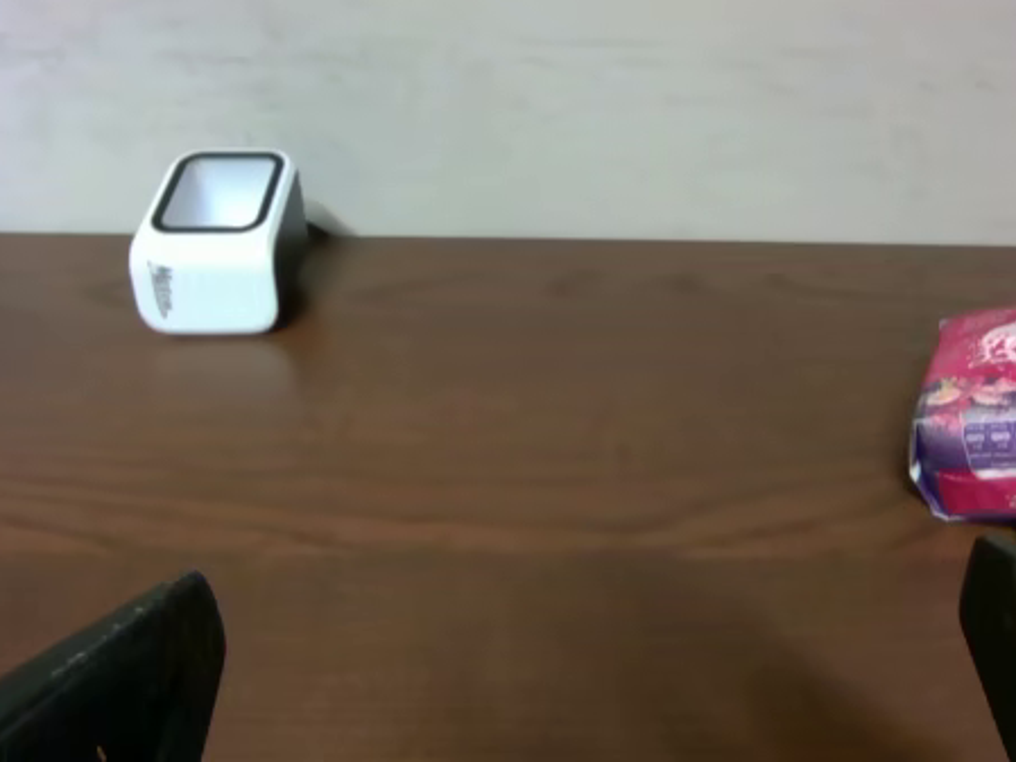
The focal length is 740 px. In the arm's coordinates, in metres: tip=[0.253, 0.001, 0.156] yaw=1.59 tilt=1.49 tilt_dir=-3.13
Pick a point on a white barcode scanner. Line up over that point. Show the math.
White barcode scanner: pixel (216, 243)
Going straight down, the gripper lands: below the picture
Gap right in the picture: about -0.210 m
Gap up in the picture: about 0.346 m
Picture right, in the arm's axes = (cos(yaw), sin(yaw)) = (cos(1.59), sin(1.59)) = (-0.019, 1.000)
Picture up, in the arm's axes = (-sin(yaw), cos(yaw)) = (-1.000, -0.019)
Move = gap right * picture right + gap up * picture up = -0.210 * (-0.019, 1.000) + 0.346 * (-1.000, -0.019) = (-0.342, -0.217) m
Goal = tip + move = (0.253, 0.001) + (-0.342, -0.217) = (-0.089, -0.216) m
Distance to move = sqrt((-0.342)^2 + (-0.217)^2) = 0.405 m
Lined up before moving (within 0.02 m)? 0.405 >= 0.02, so no
